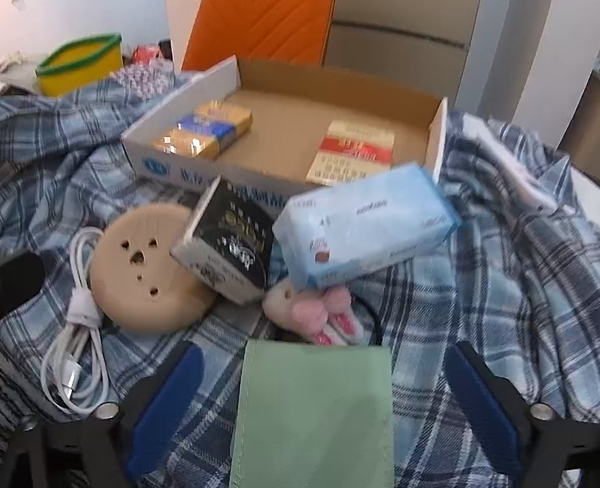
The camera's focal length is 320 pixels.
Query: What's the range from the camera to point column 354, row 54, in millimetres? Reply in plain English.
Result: Looking through the camera, point column 354, row 54 is about 880 millimetres away.
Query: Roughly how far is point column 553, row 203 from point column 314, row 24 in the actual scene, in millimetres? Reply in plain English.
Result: Point column 314, row 24 lies at a distance from point column 553, row 203 of about 474 millimetres.
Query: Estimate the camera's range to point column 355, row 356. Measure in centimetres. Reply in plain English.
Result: From where the picture was taken, point column 355, row 356 is about 14.1 centimetres away.
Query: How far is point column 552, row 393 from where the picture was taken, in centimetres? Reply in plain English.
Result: Point column 552, row 393 appears at a camera distance of 12.0 centimetres.
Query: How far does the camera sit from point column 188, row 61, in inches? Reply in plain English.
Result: Point column 188, row 61 sits 25.2 inches from the camera.
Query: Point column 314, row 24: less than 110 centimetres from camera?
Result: Yes
